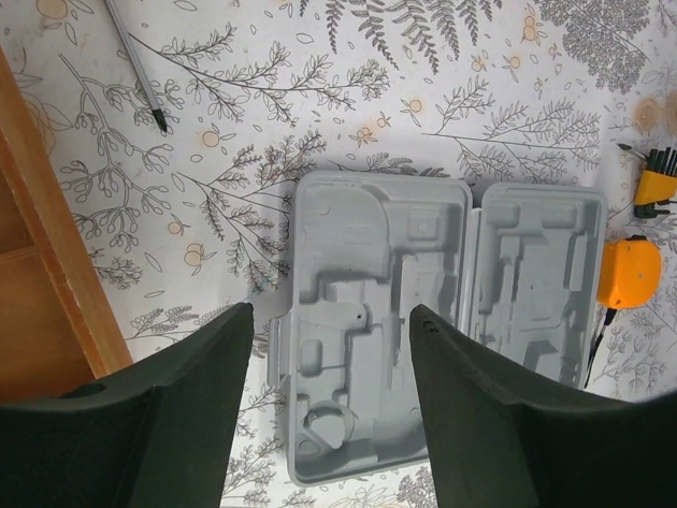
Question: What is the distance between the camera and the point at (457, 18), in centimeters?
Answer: The point at (457, 18) sits about 27.9 centimeters away.

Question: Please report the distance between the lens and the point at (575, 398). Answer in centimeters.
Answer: I'd say 6.8 centimeters.

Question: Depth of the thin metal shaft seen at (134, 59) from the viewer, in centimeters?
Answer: About 21.7 centimeters from the camera.

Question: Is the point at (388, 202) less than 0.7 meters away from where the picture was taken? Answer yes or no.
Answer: yes

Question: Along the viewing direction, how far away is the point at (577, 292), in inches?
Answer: 13.2 inches or so.

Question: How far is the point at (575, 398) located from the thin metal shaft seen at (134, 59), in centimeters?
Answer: roughly 24.2 centimeters

